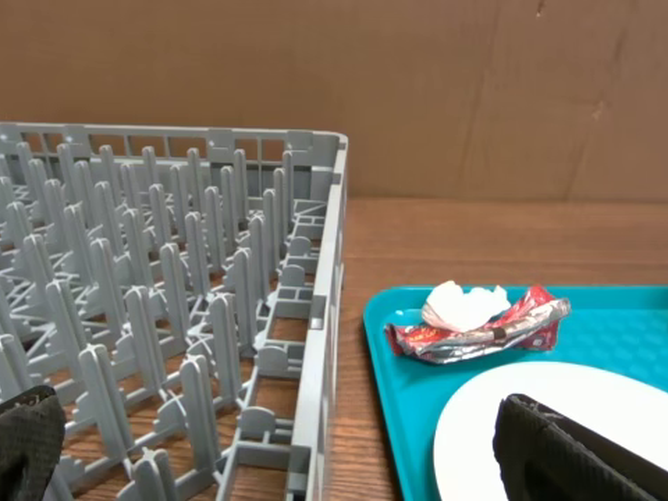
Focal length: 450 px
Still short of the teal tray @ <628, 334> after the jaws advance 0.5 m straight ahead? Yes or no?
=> No.
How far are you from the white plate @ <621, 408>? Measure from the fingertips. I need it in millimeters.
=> About 291 mm.
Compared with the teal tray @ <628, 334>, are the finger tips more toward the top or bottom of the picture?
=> Bottom.
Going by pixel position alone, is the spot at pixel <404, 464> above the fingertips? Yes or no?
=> No.
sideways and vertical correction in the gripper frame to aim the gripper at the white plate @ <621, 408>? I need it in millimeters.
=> 214 mm right, 140 mm down.
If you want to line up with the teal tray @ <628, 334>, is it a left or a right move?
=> Right.
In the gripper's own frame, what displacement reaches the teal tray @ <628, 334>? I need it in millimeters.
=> 284 mm right, 149 mm down, 228 mm forward.
